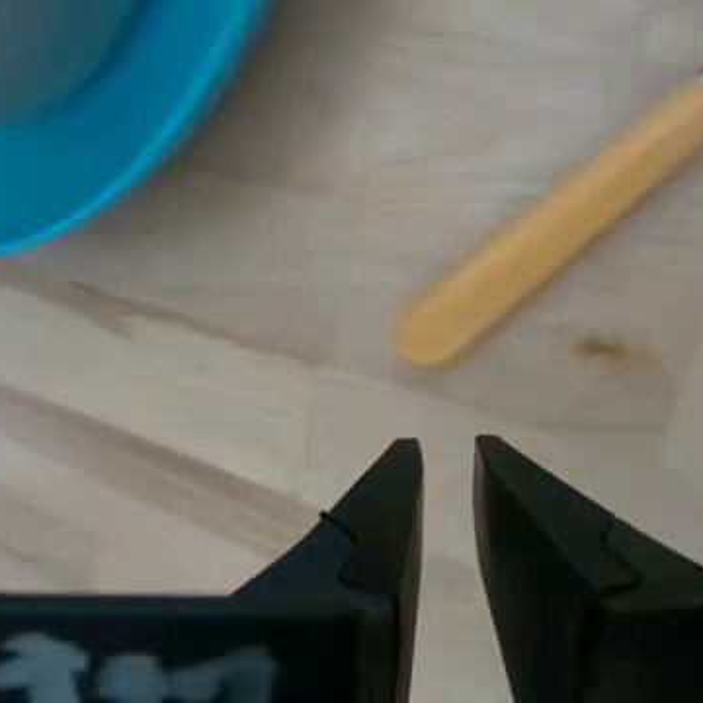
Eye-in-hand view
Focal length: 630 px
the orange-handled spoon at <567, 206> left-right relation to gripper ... right
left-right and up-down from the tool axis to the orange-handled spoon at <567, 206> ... 1.3 in right and 1.4 in up
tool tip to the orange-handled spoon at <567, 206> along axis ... 2.4 in
